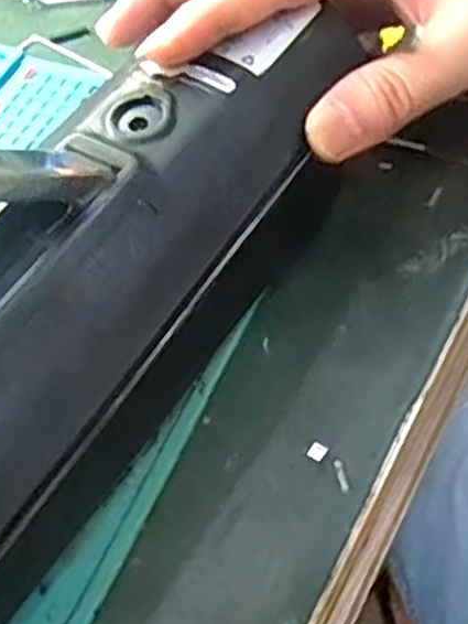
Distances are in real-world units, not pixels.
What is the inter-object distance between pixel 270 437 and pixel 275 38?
5.00 inches

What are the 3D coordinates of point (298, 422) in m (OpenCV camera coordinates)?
(0.021, 0.036, 0.265)

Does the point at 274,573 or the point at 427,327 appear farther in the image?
the point at 427,327

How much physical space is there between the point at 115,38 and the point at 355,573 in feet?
0.844

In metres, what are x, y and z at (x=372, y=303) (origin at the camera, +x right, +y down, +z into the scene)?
(0.049, -0.003, 0.292)

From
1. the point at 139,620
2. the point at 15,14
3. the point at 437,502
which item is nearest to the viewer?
the point at 139,620

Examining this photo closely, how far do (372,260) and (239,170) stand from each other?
0.084 meters

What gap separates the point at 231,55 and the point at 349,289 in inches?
3.75

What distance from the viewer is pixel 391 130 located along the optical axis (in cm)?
25.4

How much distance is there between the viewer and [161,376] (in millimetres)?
272

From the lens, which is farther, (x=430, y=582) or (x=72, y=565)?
(x=430, y=582)

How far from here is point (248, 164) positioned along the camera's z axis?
24.0cm

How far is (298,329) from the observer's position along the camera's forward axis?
11.38 inches

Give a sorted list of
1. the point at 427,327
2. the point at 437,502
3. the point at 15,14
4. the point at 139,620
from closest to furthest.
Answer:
the point at 139,620, the point at 427,327, the point at 15,14, the point at 437,502

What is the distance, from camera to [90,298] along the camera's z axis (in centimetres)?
20.9

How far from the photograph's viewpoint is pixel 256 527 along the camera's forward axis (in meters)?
0.249

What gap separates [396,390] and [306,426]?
0.108ft

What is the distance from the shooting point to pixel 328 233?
31.1cm

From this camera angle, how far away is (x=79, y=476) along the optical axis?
253 millimetres

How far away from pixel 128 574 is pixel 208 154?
0.414ft

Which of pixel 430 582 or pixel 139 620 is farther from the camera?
pixel 430 582

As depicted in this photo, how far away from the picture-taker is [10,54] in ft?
1.241

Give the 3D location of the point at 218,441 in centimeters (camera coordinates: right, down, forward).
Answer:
(-0.5, 4.2, 26.6)
